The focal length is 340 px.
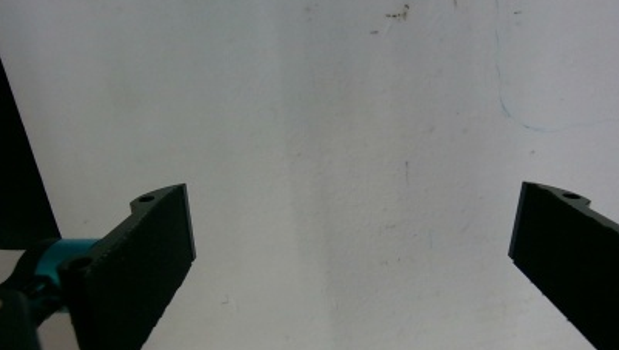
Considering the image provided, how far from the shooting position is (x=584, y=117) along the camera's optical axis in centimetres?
21.5

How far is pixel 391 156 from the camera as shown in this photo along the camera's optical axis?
8.60 inches

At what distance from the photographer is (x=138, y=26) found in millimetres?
199

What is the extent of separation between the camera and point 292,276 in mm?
236

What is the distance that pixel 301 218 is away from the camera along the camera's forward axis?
227 millimetres

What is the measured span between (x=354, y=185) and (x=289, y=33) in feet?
0.340

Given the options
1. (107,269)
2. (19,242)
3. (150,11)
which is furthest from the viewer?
(19,242)

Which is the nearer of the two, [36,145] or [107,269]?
[107,269]

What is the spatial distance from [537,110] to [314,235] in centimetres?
16.8

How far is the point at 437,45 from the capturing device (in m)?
0.203

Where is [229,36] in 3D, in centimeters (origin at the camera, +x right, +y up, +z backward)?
(-4.8, 8.3, -20.1)

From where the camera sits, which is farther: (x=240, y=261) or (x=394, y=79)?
(x=240, y=261)

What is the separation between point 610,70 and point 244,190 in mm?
247

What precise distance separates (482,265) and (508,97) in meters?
0.118

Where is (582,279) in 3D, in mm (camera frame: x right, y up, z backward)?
(61, -23, -73)

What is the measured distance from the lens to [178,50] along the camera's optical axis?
202mm

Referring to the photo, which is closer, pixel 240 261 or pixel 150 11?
pixel 150 11

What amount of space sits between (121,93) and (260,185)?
103mm

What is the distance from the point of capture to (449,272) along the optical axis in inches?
9.37

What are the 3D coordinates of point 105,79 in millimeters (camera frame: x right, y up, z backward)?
(-125, 59, -205)

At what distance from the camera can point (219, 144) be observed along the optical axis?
0.215m

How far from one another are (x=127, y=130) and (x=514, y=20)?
24.9 centimetres

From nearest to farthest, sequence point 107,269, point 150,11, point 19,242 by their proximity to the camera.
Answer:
point 107,269
point 150,11
point 19,242
